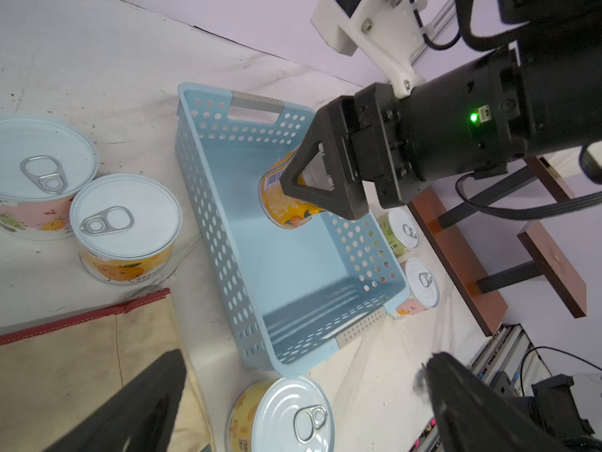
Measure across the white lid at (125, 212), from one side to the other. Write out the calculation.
Actual size ≈ 7.2 cm
Edges: (125, 174), (125, 259)
Size in the image = 259 - 174 = 85 px
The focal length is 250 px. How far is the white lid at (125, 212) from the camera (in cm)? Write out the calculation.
Depth = focal length × actual size / size in the image = 250 × 7.2 / 85 = 21.2 cm
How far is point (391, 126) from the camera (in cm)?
14.5
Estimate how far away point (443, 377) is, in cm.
8.4
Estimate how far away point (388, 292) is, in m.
0.323
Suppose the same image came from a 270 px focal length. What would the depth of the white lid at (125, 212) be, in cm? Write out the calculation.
Depth = focal length × actual size / size in the image = 270 × 7.2 / 85 = 22.9 cm
